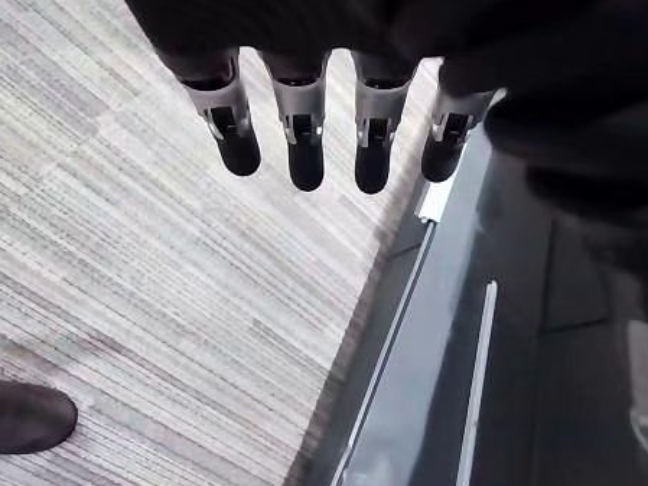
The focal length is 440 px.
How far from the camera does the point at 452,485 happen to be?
0.539 meters

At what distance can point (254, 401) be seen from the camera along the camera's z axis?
586 mm

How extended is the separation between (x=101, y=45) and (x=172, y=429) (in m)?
0.532

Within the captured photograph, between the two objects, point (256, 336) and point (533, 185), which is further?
point (256, 336)

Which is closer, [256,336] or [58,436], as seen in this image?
[58,436]

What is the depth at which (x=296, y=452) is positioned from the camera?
589mm

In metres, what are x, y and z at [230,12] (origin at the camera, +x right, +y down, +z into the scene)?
(-0.015, -0.038, 0.080)

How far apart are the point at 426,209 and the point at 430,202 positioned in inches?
0.81

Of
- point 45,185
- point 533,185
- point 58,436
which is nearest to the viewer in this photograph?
point 533,185

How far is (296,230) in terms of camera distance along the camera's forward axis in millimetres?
733

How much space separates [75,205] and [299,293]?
31.5cm

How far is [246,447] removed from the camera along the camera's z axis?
1.827 feet

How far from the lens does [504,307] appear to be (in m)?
0.711

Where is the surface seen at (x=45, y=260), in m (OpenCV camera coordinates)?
(-0.316, 0.022, 0.530)

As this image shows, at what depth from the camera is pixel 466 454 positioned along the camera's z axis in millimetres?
558

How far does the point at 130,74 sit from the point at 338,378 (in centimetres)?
53.7

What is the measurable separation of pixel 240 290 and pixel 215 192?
153 millimetres

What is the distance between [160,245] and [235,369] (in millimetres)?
193

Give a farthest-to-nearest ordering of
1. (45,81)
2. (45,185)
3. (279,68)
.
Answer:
(45,81) > (45,185) > (279,68)

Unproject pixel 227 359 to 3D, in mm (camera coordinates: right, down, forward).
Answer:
(-129, 157, 589)

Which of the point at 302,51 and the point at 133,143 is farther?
the point at 133,143

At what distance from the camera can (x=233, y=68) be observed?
0.379 feet

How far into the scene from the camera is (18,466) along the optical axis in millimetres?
440
